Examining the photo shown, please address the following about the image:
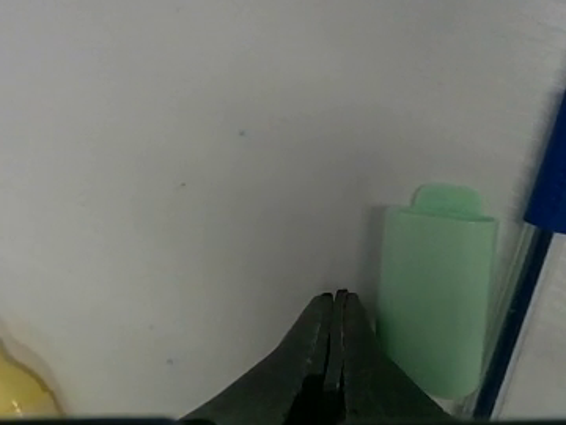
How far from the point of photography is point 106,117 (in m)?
0.165

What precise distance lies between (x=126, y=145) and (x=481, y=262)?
93 mm

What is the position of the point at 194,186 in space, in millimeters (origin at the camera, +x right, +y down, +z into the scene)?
(-22, -6, 159)

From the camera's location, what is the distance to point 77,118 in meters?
0.168

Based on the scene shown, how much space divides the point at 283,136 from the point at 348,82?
0.020 meters

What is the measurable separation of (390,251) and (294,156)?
0.034m

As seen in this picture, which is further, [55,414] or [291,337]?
[55,414]

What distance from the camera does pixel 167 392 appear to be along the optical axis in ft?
0.557

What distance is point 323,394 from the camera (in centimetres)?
8.7

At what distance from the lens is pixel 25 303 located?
7.16 inches

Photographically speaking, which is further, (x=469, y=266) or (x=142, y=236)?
(x=142, y=236)

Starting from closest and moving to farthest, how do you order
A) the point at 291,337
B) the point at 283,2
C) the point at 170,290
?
the point at 291,337 < the point at 283,2 < the point at 170,290

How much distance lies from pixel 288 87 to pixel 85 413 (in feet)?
0.353

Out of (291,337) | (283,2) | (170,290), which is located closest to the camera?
(291,337)

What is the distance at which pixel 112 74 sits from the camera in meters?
0.162

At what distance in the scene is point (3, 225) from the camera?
0.593ft

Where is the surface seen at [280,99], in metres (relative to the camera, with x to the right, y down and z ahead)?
(0.000, -0.026, 0.148)

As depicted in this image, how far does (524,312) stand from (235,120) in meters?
0.081

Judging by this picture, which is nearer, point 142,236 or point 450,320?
point 450,320

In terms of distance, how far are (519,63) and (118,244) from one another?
109 millimetres

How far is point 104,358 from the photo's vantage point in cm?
17.5

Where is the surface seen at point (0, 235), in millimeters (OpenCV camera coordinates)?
(-78, 6, 182)

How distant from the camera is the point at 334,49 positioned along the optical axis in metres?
0.142
